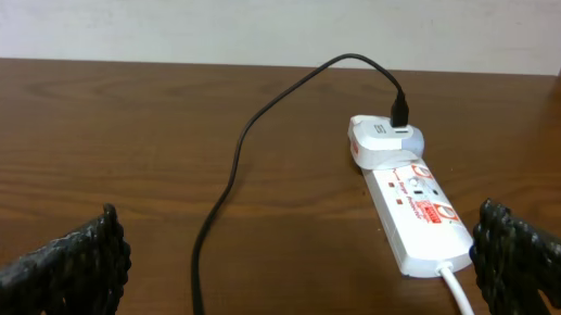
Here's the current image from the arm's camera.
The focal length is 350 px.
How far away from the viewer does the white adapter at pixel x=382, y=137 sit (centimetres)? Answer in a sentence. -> The white adapter at pixel x=382, y=137 sits about 33.7 centimetres away.
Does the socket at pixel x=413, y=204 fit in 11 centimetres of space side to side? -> yep
